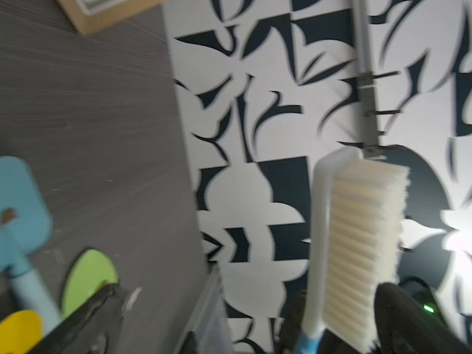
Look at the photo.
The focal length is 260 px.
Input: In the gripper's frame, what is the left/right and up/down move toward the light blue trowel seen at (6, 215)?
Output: left: 201 millimeters, then down: 57 millimeters
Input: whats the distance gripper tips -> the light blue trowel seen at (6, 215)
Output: 237 millimeters
